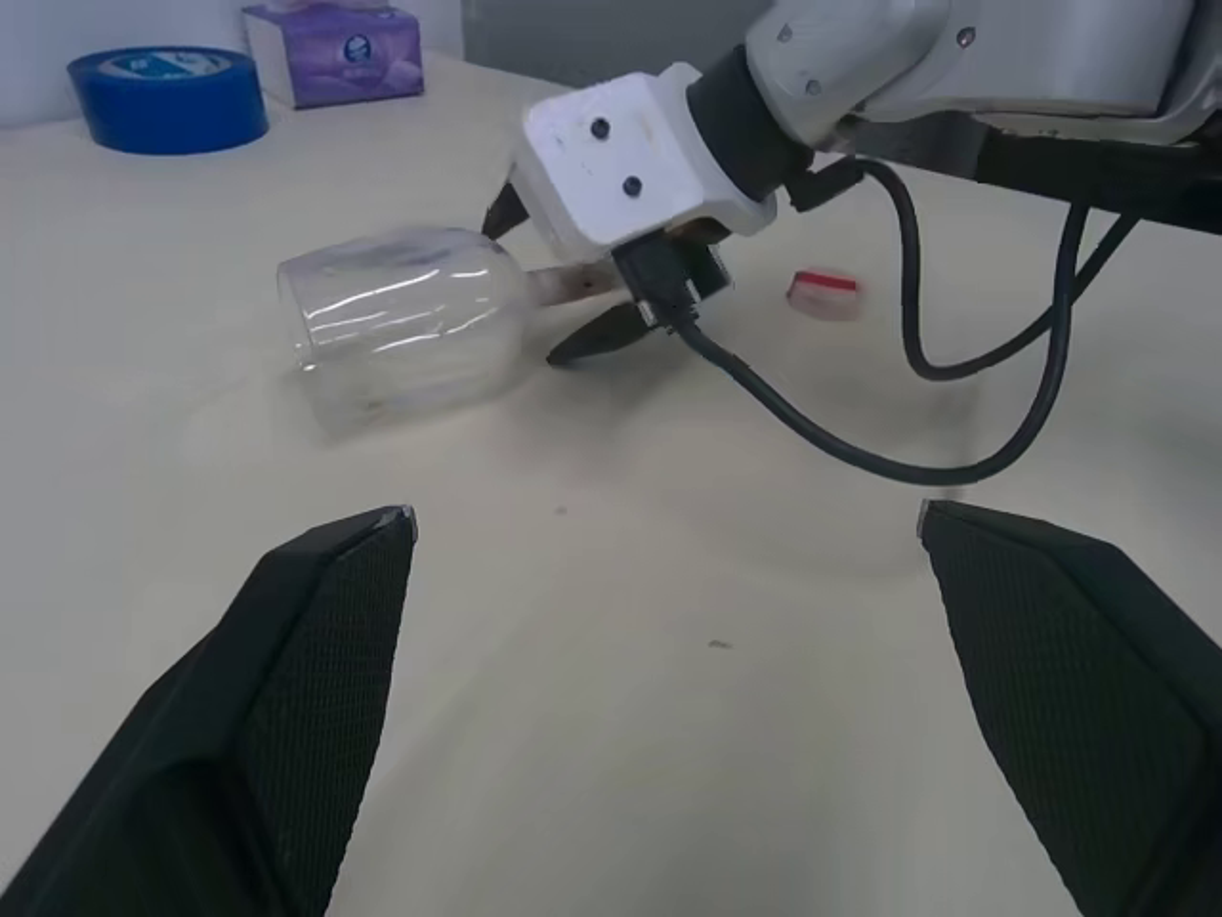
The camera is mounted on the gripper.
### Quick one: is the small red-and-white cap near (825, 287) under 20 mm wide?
no

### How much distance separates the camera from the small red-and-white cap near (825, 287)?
40.0 cm

